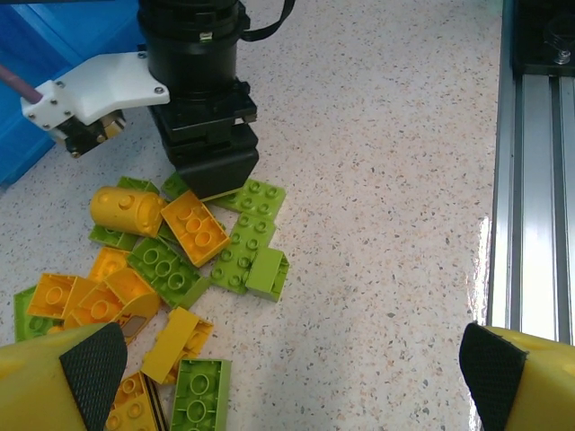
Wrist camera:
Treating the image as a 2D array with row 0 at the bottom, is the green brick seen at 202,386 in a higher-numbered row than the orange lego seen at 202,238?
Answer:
no
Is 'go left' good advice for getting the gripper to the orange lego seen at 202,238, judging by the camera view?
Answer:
yes
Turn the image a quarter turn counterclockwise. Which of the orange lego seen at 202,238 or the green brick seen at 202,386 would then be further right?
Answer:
the green brick
